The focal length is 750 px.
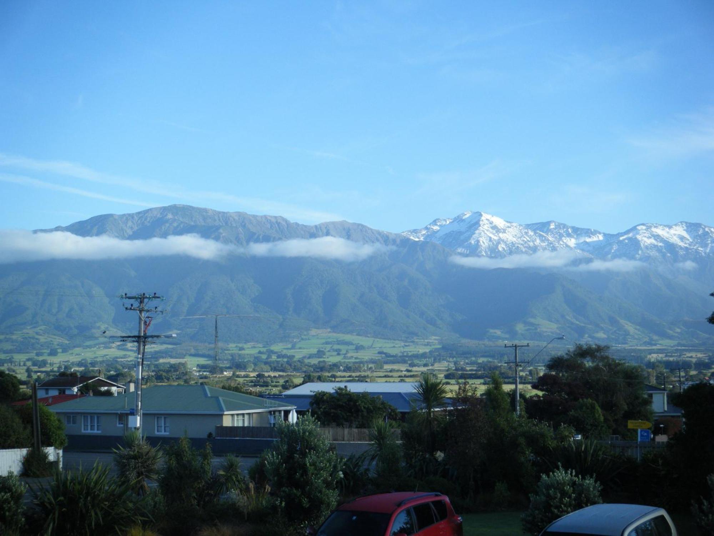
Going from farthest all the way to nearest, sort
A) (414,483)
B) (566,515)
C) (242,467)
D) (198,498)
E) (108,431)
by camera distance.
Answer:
(108,431) > (242,467) > (414,483) > (198,498) > (566,515)

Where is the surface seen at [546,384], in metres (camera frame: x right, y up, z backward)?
(14.77, -9.11, -58.69)

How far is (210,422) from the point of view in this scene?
5025 cm

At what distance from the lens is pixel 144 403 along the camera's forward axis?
175 ft

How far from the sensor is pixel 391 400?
75.1m

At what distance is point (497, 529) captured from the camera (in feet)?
56.6

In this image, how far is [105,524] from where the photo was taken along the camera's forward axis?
13.6 metres

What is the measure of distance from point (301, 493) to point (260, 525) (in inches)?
43.4

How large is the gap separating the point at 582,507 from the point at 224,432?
3718 centimetres

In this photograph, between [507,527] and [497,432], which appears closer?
[507,527]

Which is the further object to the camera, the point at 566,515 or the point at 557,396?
the point at 557,396

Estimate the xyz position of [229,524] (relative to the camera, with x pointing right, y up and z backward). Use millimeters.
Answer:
(-2682, -5368, -15742)

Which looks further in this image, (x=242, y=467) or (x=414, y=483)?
(x=242, y=467)

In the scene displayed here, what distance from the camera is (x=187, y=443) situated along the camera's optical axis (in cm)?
1834

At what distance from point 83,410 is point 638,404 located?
1638 inches

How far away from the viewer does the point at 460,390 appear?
952 inches

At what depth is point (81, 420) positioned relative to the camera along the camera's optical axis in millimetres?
54375

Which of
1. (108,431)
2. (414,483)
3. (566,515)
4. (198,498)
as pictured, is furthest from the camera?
(108,431)

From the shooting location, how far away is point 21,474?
3092cm

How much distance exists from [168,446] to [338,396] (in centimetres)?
3658

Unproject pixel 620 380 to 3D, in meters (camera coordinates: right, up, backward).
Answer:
(20.64, -8.83, -58.91)

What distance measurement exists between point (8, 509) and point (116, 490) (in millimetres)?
1858

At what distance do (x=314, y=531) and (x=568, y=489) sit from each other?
4892 mm
